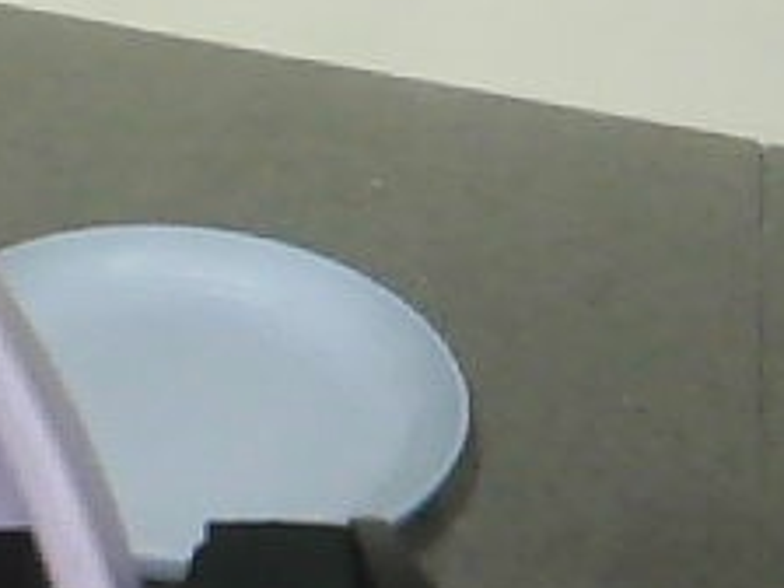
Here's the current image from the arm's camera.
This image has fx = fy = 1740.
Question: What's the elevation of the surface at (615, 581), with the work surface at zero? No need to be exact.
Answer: It's 0 cm up.

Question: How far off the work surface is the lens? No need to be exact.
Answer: It's 40 cm up.

